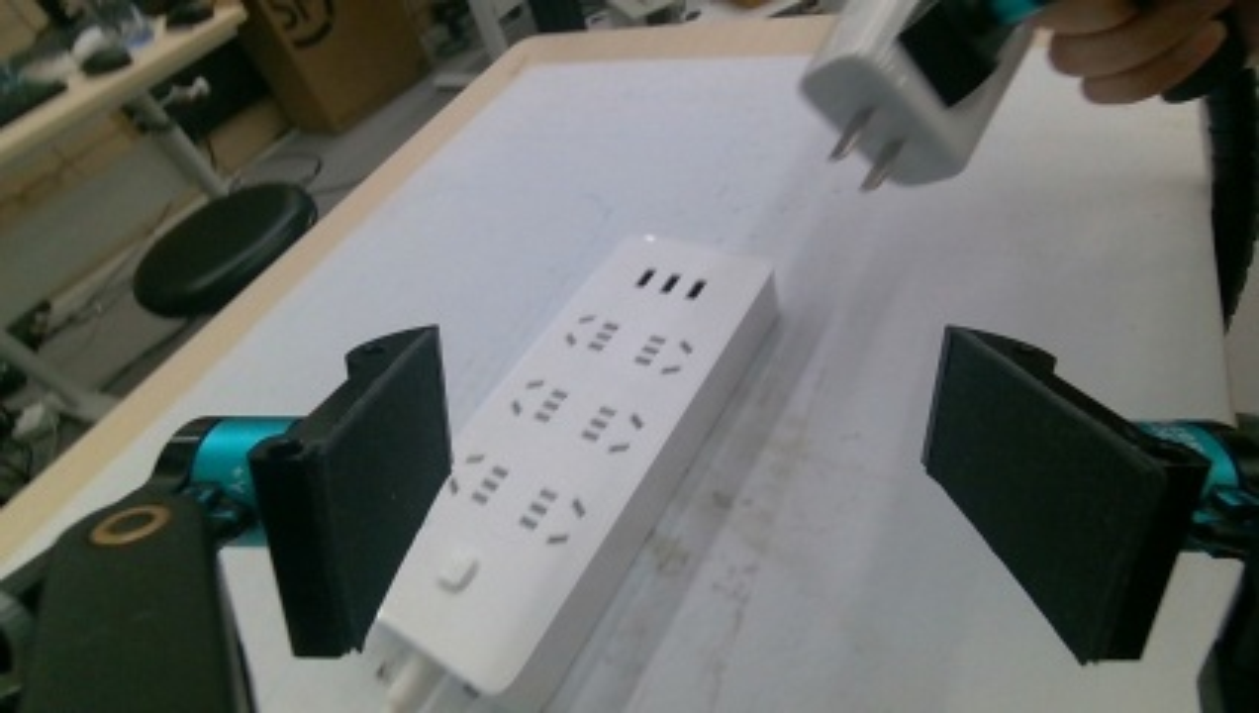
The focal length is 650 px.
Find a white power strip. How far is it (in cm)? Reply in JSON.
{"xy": [580, 441], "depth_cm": 25.8}
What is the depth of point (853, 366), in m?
0.287
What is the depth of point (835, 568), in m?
0.229
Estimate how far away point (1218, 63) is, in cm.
20.3
